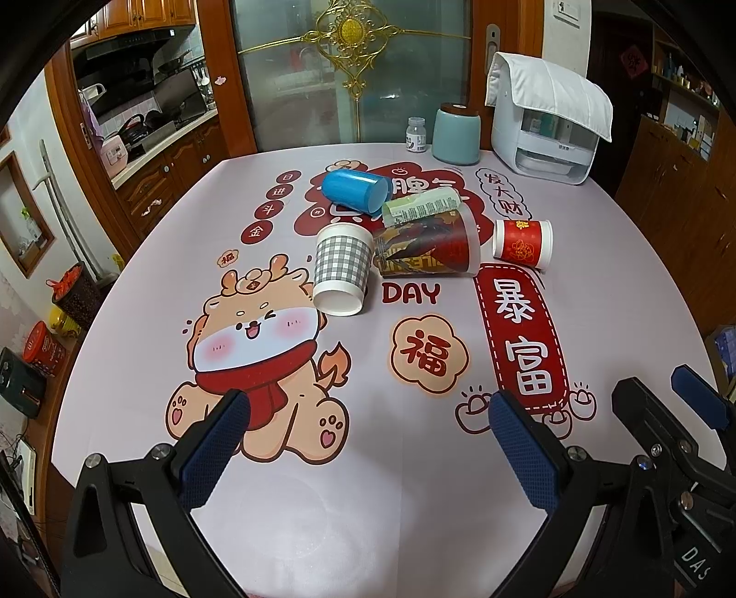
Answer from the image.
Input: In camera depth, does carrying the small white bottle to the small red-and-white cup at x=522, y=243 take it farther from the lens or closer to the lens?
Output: Closer
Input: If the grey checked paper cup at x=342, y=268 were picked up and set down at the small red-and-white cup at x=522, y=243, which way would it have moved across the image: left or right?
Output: Right
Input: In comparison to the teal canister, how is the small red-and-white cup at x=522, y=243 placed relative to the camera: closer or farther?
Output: Closer
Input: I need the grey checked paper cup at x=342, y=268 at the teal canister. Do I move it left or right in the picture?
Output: Right
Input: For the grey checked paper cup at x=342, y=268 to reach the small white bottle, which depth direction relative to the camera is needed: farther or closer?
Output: Farther
